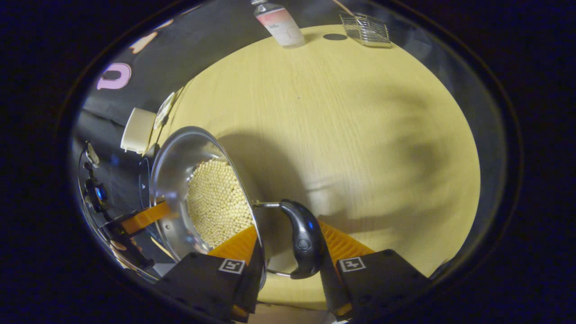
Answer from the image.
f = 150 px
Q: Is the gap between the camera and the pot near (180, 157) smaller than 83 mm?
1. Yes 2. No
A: 2
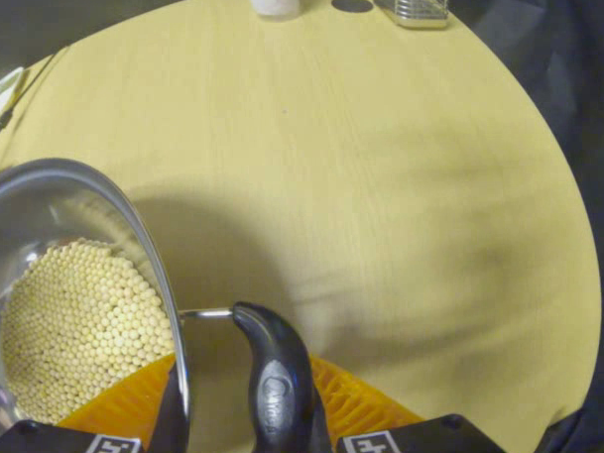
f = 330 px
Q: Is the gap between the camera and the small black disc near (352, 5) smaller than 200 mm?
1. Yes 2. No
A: 2
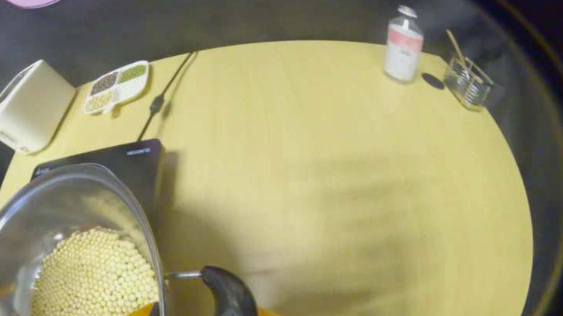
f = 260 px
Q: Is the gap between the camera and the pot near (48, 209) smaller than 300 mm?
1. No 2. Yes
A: 2
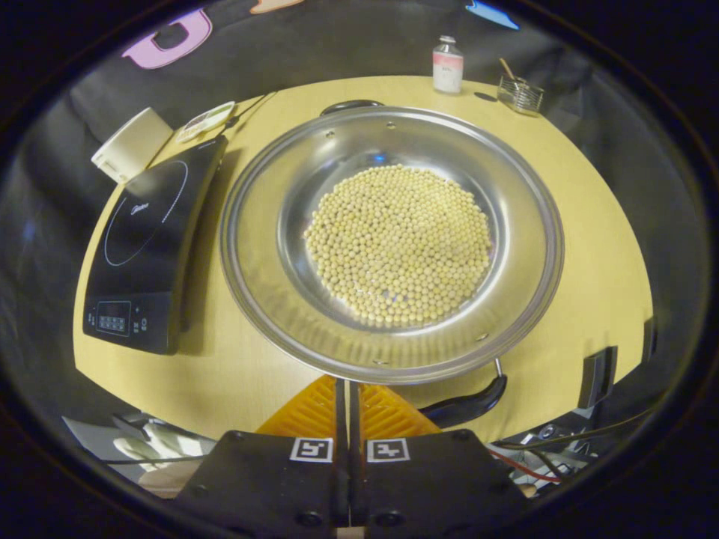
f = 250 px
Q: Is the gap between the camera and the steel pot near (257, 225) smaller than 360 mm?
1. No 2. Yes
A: 2
